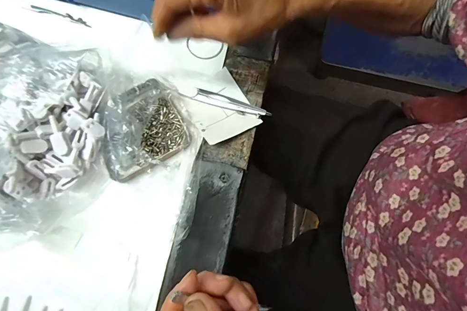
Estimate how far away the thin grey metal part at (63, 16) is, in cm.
38.5
